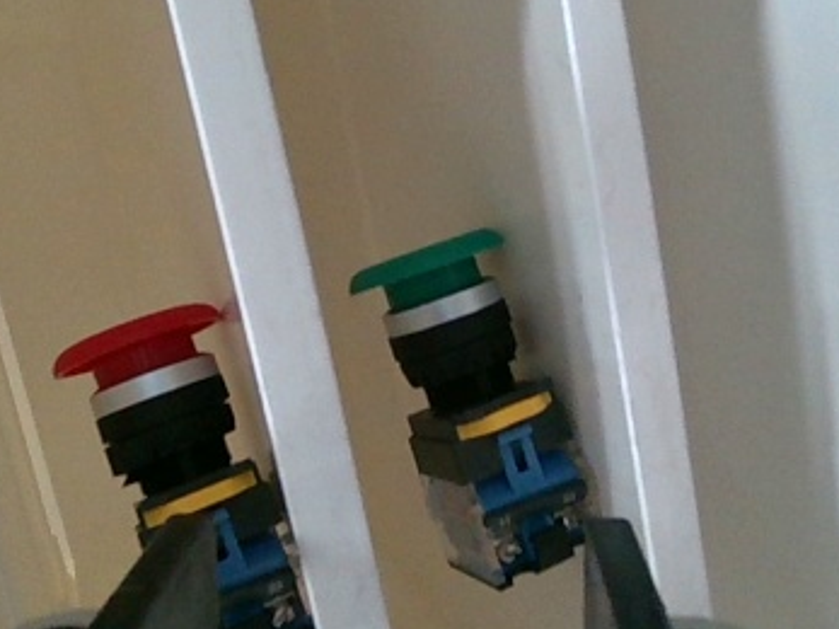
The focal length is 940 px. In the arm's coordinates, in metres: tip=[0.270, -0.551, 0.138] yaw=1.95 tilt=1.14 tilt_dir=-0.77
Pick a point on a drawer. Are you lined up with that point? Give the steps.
Drawer: at (281, 373)
Where the gripper would land if lowered vertically: (633, 497)
Gap right in the image ≈ -0.009 m
Gap up in the image ≈ 0.045 m
Image right, in the arm's axes = (cos(yaw), sin(yaw)) = (cos(1.95), sin(1.95)) = (-0.370, 0.929)
Image up, in the arm's axes = (-sin(yaw), cos(yaw)) = (-0.929, -0.370)
Move = gap right · image right + gap up · image up = -0.009 · (-0.370, 0.929) + 0.045 · (-0.929, -0.370) = (-0.038, -0.025) m
Goal = tip + move = (0.270, -0.551) + (-0.038, -0.025) = (0.232, -0.576) m
Distance to move = √((-0.038)² + (-0.025)²) = 0.045 m
Lined up (within 0.02 m)? 0.045 ≥ 0.02, so no
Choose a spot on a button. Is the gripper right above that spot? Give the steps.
Button: at (172, 422)
Where the gripper would land if lowered vertically: (633, 497)
Gap right in the image ≈ -0.053 m
Gap up in the image ≈ 0.011 m
Image right, in the arm's axes = (cos(yaw), sin(yaw)) = (cos(1.95), sin(1.95)) = (-0.370, 0.929)
Image up, in the arm's axes = (-sin(yaw), cos(yaw)) = (-0.929, -0.370)
Move = gap right · image right + gap up · image up = -0.053 · (-0.370, 0.929) + 0.011 · (-0.929, -0.370) = (0.009, -0.053) m
Goal = tip + move = (0.270, -0.551) + (0.009, -0.053) = (0.279, -0.604) m
Distance to move = √(0.009² + (-0.053)²) = 0.054 m
Lined up (within 0.02 m)? 0.054 ≥ 0.02, so no
